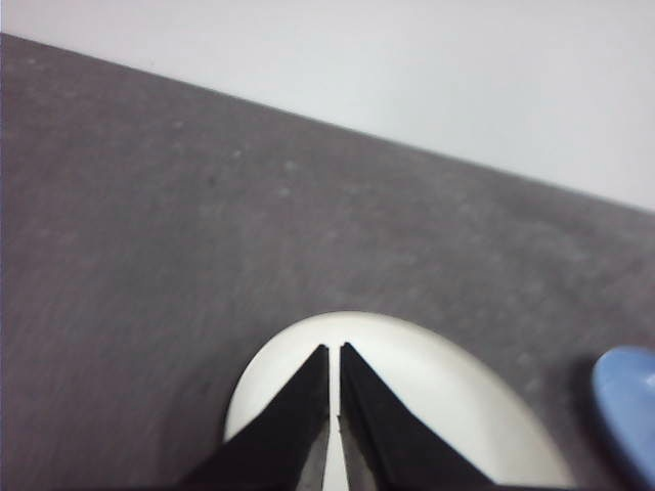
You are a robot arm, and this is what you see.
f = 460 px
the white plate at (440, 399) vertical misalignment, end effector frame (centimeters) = down 13.7
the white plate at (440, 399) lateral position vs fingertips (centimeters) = right 7.0
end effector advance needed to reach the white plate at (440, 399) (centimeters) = 15.5
